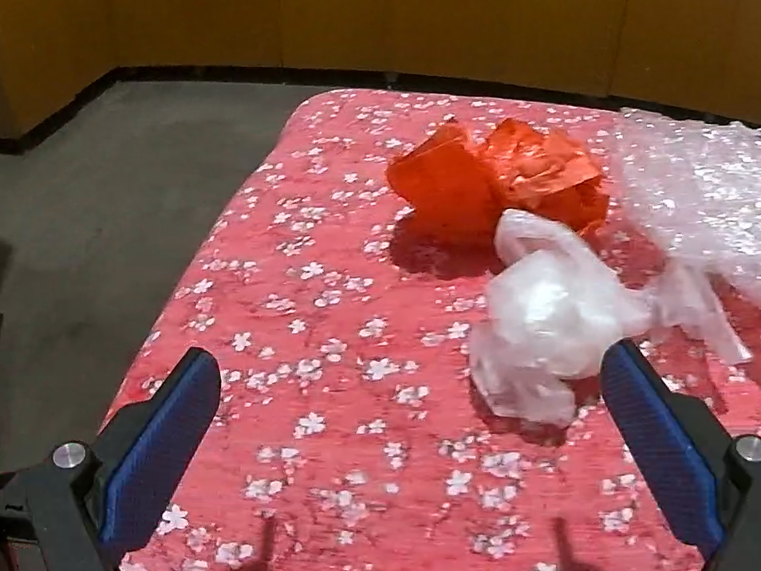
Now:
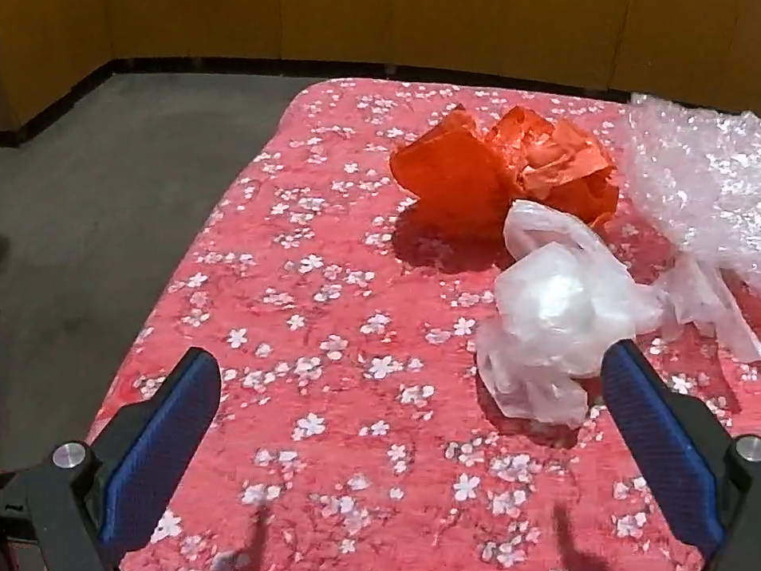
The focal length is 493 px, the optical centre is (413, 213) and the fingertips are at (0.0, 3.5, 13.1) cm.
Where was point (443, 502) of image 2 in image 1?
[437, 497]
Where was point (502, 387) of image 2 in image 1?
[493, 388]
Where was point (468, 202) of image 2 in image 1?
[461, 212]
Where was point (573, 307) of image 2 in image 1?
[559, 311]
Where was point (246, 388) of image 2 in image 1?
[249, 389]
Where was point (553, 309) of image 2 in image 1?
[539, 314]
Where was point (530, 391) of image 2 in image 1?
[519, 392]
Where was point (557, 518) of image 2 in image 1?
[546, 513]
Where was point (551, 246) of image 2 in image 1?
[539, 253]
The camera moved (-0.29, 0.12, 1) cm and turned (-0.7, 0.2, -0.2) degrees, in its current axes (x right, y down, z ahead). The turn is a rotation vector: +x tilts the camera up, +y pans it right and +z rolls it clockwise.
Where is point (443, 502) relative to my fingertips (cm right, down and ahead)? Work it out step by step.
Same point in image 1: (437, 497)
Lens distortion: too large to triangulate
Depth ≈ 14.8 cm
Right of the camera ≈ 1.0 cm
Down from the camera ≈ 10.0 cm
Offset = (right, down, depth) - fingertips = (1.0, 10.0, 14.8) - (0.0, 3.5, 13.1) = (1.0, 6.5, 1.7) cm
Would the fingertips close on that exact spot? no
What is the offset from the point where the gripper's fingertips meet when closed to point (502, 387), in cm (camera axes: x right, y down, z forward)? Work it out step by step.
Same point in image 1: (493, 388)
Lens distortion: too large to triangulate
Depth ≈ 16.7 cm
Right of the camera ≈ 3.2 cm
Down from the camera ≈ 6.3 cm
Offset = (right, down, depth) - fingertips = (3.2, 6.3, 16.7) - (0.0, 3.5, 13.1) = (3.2, 2.8, 3.6) cm
Would the fingertips close on that exact spot? no
